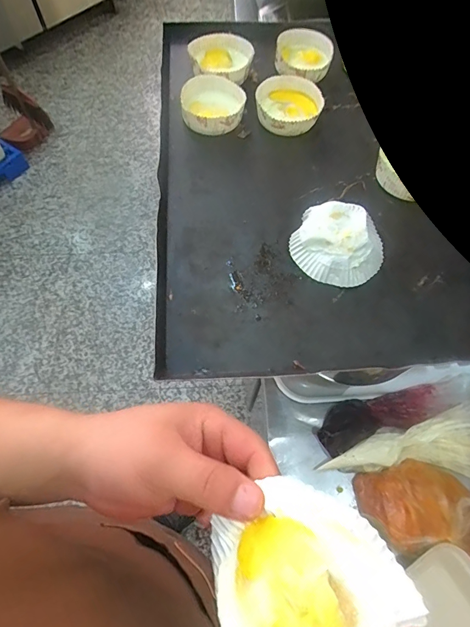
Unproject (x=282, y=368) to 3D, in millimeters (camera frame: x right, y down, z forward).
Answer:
(51, 59, 412)

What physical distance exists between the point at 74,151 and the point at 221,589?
221.8 centimetres

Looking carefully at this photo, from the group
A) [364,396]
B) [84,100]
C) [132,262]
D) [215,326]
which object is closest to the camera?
[215,326]

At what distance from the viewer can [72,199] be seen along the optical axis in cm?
186.8

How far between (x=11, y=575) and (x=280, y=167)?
1.706ft

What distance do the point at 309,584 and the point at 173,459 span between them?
0.303ft

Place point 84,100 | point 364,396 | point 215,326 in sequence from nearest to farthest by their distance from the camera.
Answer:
point 215,326 → point 364,396 → point 84,100

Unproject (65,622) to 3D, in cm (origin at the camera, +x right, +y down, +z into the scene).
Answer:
(-8.9, 16.3, 20.4)

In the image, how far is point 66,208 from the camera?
5.912 ft

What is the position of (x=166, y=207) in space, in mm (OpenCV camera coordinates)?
(-88, -135, 491)

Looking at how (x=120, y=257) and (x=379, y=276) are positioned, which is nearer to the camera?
(x=379, y=276)

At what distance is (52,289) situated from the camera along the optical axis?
64.42 inches

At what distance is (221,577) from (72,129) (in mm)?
2307

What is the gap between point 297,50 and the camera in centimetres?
63.5

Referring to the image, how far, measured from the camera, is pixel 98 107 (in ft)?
7.21

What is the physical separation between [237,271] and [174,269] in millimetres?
75

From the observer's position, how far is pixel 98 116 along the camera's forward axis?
7.123 feet

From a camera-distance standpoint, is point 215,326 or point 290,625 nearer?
point 290,625

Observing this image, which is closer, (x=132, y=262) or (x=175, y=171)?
(x=175, y=171)

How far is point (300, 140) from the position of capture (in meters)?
0.56

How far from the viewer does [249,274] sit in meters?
0.46

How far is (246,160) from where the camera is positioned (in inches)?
21.76

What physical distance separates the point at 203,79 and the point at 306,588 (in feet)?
2.05
